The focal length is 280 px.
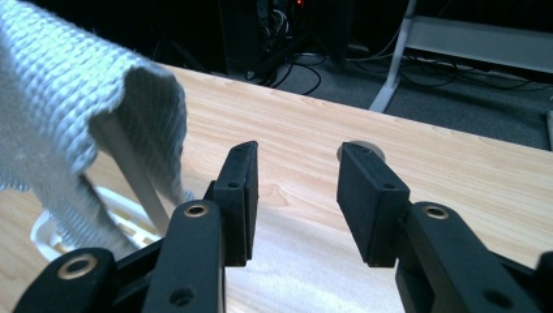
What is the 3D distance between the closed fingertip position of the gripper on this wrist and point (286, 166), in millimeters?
184

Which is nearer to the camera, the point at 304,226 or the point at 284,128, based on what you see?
the point at 304,226

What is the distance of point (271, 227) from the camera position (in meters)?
0.245

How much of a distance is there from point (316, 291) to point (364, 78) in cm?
158.1

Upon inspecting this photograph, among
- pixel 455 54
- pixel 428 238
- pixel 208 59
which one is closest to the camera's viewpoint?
pixel 428 238

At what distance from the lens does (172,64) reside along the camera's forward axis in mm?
1443

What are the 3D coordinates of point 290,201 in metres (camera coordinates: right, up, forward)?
(0.013, -0.042, 0.264)

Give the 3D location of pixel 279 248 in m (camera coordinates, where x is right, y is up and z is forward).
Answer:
(0.003, -0.075, 0.230)

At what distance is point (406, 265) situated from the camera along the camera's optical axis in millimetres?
72

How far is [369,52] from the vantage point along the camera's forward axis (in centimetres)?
179.4

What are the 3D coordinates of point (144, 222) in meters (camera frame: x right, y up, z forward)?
(-0.112, -0.056, 0.239)

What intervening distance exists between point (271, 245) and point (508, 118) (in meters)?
1.534

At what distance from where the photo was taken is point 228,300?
0.203 m

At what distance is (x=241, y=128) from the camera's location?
1.133 feet

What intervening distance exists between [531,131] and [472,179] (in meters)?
1.340

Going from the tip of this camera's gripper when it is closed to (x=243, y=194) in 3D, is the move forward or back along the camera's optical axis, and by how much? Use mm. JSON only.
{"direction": "back", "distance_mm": 38}

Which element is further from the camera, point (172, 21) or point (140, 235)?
point (172, 21)

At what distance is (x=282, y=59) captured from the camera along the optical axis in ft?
5.495

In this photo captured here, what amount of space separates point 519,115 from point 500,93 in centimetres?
19.2

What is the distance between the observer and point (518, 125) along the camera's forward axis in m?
1.257

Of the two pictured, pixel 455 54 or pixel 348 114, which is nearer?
pixel 348 114

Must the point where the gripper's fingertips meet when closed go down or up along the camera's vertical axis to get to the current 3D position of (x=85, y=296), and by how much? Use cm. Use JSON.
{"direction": "down", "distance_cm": 1.8}

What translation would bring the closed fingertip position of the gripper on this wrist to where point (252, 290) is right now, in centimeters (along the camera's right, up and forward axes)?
(-2.6, -9.2, 9.5)

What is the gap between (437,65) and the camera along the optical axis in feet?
5.466

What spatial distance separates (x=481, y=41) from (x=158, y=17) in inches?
55.49

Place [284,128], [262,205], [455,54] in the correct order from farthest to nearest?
[455,54] → [284,128] → [262,205]

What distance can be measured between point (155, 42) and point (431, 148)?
1405 mm
